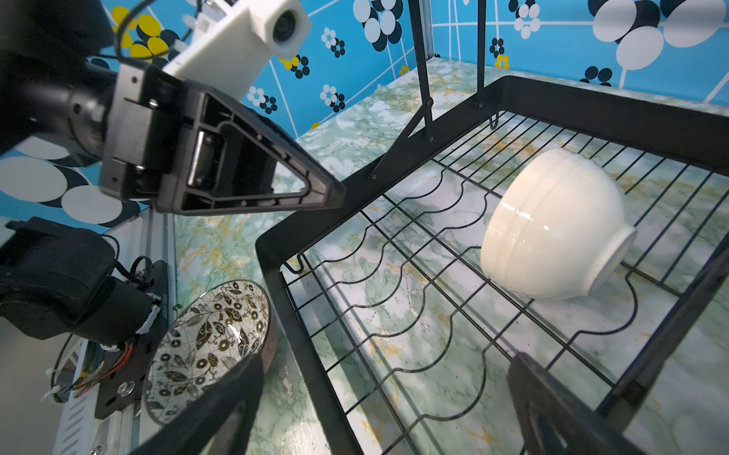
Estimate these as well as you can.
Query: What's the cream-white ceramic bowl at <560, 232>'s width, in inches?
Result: 3.4 inches.
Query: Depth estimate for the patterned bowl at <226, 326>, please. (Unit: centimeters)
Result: 28.3 centimeters.
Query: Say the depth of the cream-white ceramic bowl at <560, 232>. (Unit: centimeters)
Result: 16.3 centimeters.
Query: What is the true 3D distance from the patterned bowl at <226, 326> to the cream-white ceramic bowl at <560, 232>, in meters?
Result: 0.326 meters.
